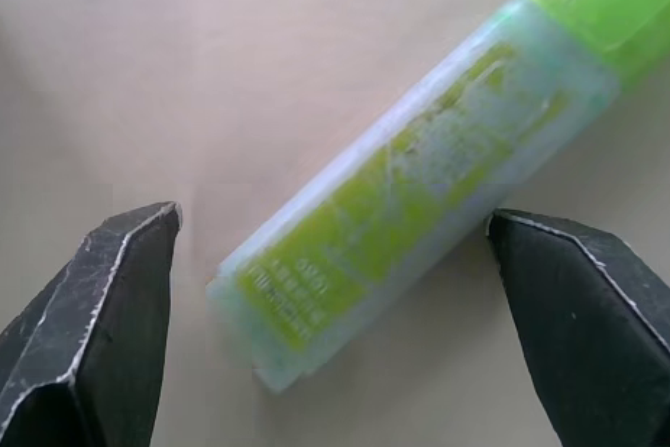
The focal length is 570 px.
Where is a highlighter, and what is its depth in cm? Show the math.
Pixel: (443, 161)
Edge pixels: (432, 72), (526, 175)
Apparent span = sqrt((526 - 432)**2 + (175 - 72)**2) = 139 px
Physical span ~ 2.2 cm
Distance = focal length * physical span / apparent span = 570 * 2.2 / 139 = 9.0 cm
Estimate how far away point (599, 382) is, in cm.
6.9
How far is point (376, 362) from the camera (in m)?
0.101
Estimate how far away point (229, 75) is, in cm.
11.2
